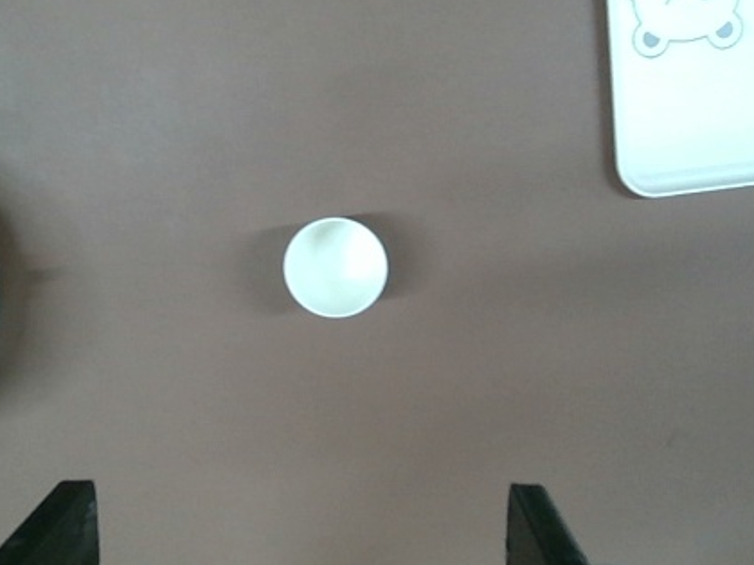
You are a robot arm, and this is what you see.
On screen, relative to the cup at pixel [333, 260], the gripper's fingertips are lower.
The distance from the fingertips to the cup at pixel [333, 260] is 41 centimetres.
